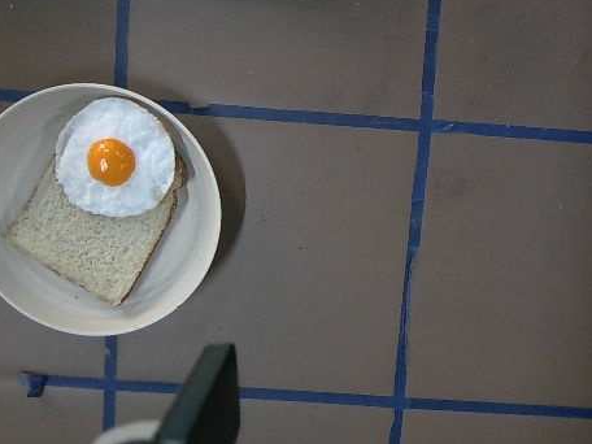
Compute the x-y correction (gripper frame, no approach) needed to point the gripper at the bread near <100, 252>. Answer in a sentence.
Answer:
In the end effector's frame, pointing the fingers straight at the bread near <100, 252> calls for a shift of 22.8 cm to the left and 6.9 cm down.
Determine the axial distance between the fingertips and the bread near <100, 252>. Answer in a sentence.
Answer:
The bread near <100, 252> lies ahead of the gripper tips, along the gripper axis, by 31.1 cm.
